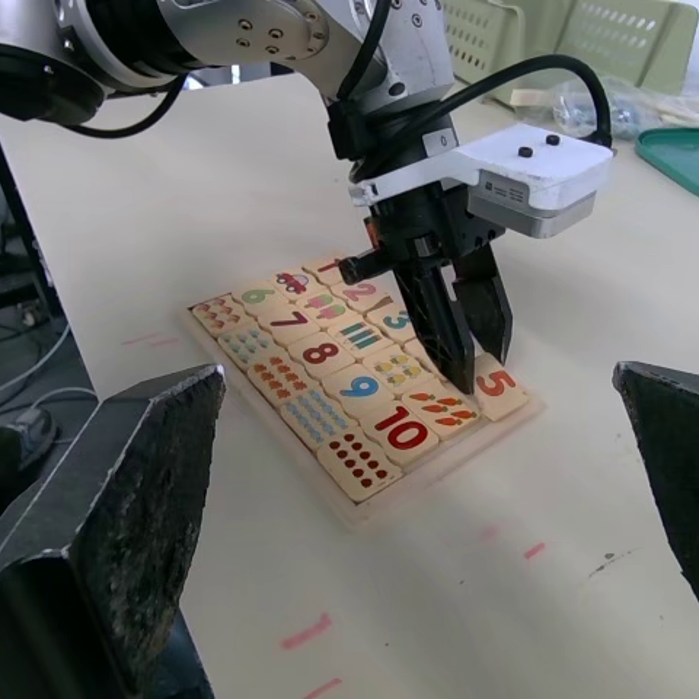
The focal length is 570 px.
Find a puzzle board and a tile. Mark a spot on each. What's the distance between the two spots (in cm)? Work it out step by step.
Puzzle board: at (322, 353), depth: about 32.9 cm
Tile: at (351, 457), depth: about 27.1 cm
Gap across the image: about 5.3 cm
Depth gap = 32.9 - 27.1 = 5.8 cm
Total distance = sqrt(gap across the image^2 + depth gap^2) = sqrt(5.3^2 + 5.8^2) = 7.9 cm
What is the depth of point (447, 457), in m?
0.28
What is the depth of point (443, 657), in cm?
20.6
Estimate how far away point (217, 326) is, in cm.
34.9
